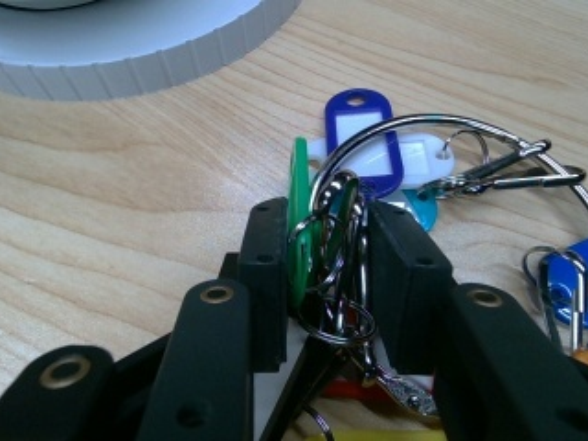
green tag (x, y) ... (x=300, y=212)
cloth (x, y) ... not in frame
